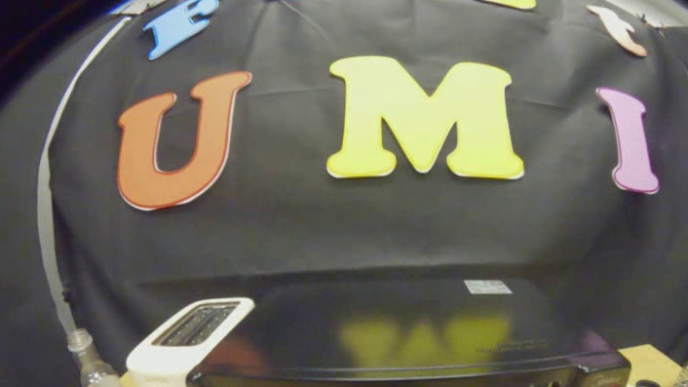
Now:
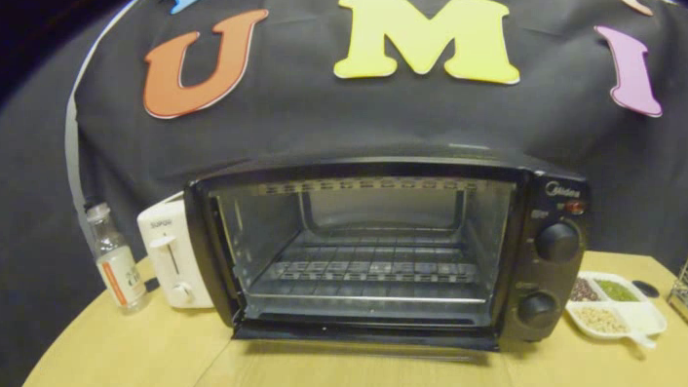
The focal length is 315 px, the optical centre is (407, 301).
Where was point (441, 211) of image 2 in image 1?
hidden
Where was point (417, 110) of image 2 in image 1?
[418, 219]
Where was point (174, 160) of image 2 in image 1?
[156, 264]
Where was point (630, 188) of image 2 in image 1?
[627, 277]
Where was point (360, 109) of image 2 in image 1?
[356, 218]
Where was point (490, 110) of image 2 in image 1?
[494, 215]
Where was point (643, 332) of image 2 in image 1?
out of view
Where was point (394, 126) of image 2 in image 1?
[394, 238]
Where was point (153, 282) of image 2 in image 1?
out of view
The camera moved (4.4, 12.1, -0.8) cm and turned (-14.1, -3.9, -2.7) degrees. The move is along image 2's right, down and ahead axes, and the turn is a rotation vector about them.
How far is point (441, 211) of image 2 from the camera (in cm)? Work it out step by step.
Same point in image 1: hidden, so can't triangulate
Estimated depth ≈ 44.6 cm
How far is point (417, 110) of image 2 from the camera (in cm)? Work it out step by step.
Same point in image 1: (418, 219)
Lens distortion: too large to triangulate
Estimated depth ≈ 47.4 cm
